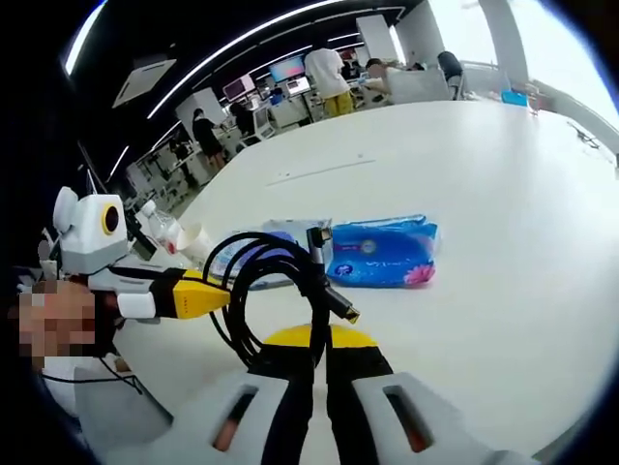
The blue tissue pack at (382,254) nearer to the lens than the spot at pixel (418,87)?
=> yes
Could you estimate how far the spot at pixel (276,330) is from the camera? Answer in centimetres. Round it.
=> roughly 23cm
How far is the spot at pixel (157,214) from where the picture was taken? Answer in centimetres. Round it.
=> roughly 30cm
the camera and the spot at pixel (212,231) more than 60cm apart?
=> no
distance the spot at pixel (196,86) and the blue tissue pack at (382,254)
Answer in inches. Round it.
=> roughly 254in
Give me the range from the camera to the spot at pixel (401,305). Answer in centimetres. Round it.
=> roughly 20cm
